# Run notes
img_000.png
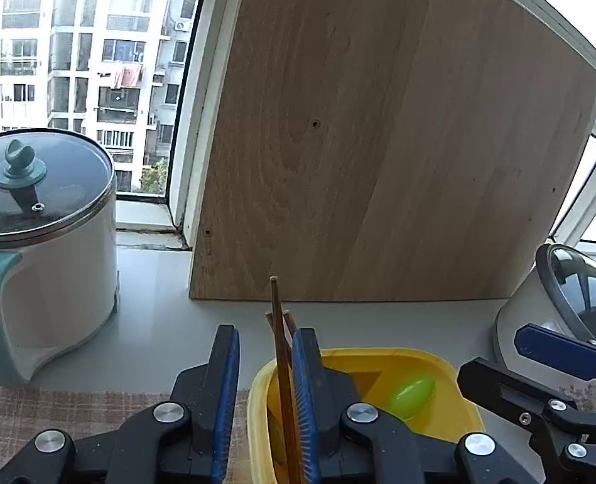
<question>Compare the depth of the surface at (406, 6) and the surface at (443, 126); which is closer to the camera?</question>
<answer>The surface at (406, 6)</answer>
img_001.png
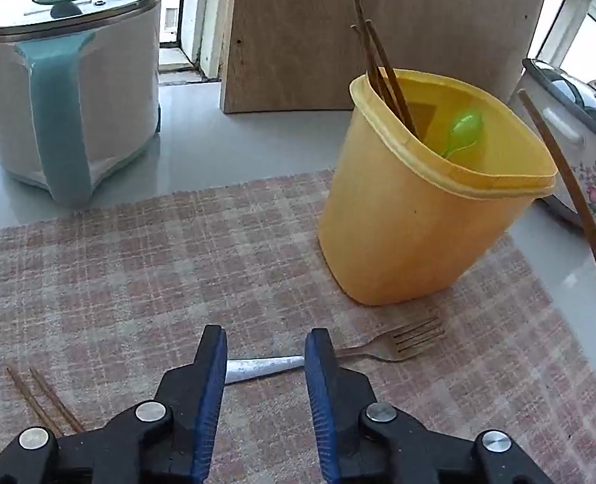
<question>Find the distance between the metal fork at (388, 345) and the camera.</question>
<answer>Approximately 10.6 inches</answer>
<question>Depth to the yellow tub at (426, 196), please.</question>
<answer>Approximately 7.5 inches</answer>
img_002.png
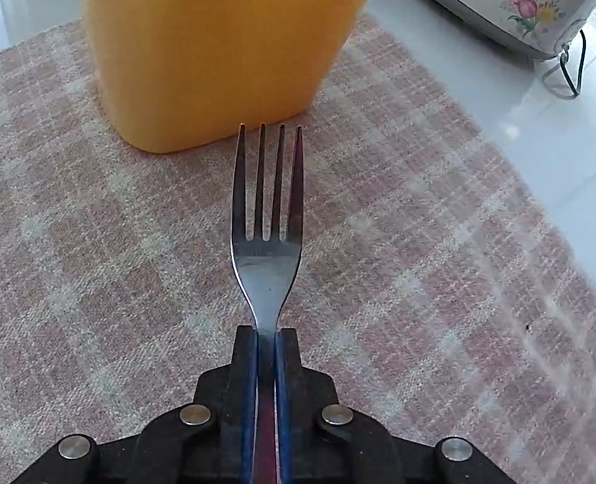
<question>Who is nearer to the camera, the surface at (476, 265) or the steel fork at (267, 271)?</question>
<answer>The steel fork at (267, 271)</answer>
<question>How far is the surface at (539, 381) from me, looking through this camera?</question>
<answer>Approximately 7.3 inches</answer>
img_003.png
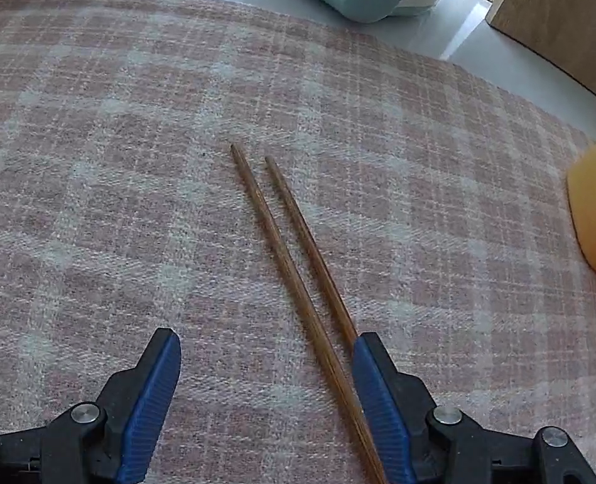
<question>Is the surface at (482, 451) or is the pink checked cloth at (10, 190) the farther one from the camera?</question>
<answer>The pink checked cloth at (10, 190)</answer>
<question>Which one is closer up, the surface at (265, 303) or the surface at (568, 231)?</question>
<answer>The surface at (265, 303)</answer>
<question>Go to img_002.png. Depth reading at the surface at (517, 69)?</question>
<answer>Approximately 14.0 inches</answer>
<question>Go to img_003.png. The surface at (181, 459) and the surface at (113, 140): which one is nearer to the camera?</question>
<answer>The surface at (181, 459)</answer>
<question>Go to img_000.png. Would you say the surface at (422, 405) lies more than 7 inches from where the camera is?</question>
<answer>Yes</answer>
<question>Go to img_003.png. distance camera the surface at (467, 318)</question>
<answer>Approximately 6.8 inches</answer>
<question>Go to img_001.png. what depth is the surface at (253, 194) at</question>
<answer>Approximately 13.0 inches</answer>
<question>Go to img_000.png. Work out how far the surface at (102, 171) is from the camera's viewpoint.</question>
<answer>Approximately 11.1 inches</answer>
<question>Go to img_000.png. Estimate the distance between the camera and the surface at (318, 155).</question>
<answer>Approximately 14.2 inches</answer>
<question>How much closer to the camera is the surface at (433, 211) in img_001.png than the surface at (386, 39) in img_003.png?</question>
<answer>1.8 inches</answer>
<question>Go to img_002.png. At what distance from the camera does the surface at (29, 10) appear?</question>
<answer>Approximately 8.1 inches</answer>
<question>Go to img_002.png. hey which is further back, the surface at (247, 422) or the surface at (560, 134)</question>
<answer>The surface at (560, 134)</answer>
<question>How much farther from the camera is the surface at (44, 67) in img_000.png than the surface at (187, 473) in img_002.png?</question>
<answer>10.3 inches</answer>
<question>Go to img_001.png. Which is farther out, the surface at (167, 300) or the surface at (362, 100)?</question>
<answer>The surface at (167, 300)</answer>
